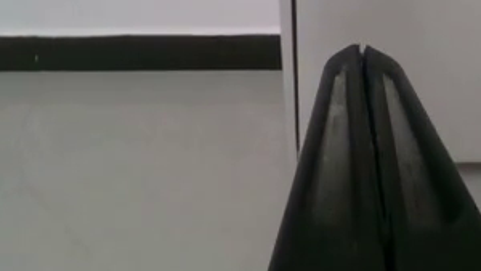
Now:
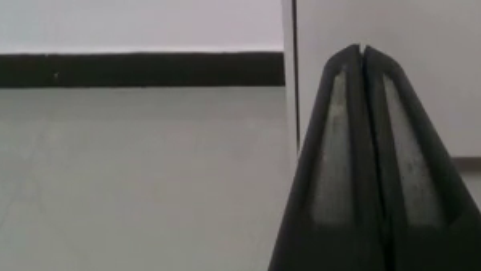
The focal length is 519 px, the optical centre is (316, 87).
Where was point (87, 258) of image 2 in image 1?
[73, 262]
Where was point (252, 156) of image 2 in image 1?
[249, 149]
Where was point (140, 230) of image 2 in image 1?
[129, 230]
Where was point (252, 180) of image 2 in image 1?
[249, 175]
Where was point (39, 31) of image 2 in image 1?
[15, 11]
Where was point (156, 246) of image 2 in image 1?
[147, 248]
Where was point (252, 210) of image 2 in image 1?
[249, 209]
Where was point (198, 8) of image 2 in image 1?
out of view
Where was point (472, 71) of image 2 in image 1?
out of view
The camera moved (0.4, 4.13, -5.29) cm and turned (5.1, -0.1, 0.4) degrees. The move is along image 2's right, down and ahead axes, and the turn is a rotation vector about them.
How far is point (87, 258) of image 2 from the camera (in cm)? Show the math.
Same point in image 1: (73, 262)
Lens distortion: small
With the camera's turn undone = (73, 262) rotated by (-5.1, 0.1, -0.4) degrees = (67, 317)
Disparity in y = 317 - 258 = 59 px
Pixels from centre = 317 - 87 = 230 px
Depth = (focal length × move down - pixels from centre × move ahead) / disparity = (519 × 4.13 - 230 × (-5.29)) / 59 = (2143.47 - (-1216.7)) / 59 = 3360.17 / 59 = 57.0 cm
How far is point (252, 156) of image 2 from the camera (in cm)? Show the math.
Same point in image 1: (249, 149)
Lens distortion: small
With the camera's turn undone = (249, 149) rotated by (-5.1, 0.1, -0.4) degrees = (250, 197)
Disparity in y = 197 - 156 = 41 px
Pixels from centre = 197 - 87 = 110 px
Depth = (focal length × move down - pixels from centre × move ahead) / disparity = (519 × 4.13 - 110 × (-5.29)) / 41 = (2143.47 - (-581.9)) / 41 = 2725.37 / 41 = 66.5 cm
